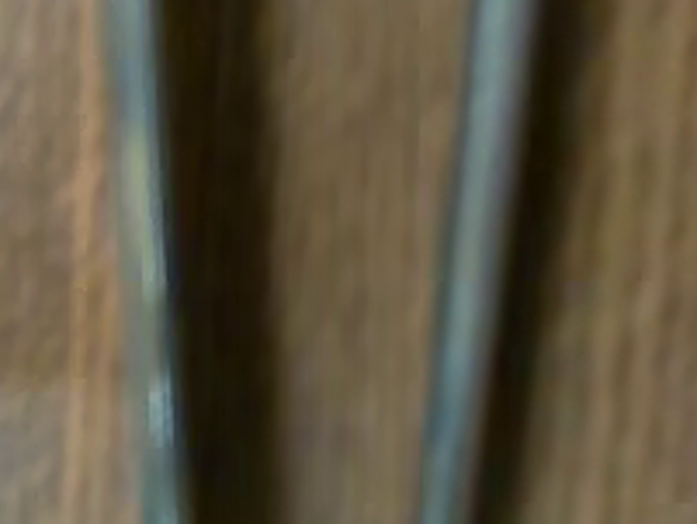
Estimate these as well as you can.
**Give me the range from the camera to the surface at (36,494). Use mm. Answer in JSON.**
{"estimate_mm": 115}

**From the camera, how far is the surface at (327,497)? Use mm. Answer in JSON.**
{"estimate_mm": 114}

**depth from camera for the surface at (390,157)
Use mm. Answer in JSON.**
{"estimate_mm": 104}

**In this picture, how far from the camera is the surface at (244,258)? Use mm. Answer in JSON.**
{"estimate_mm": 107}

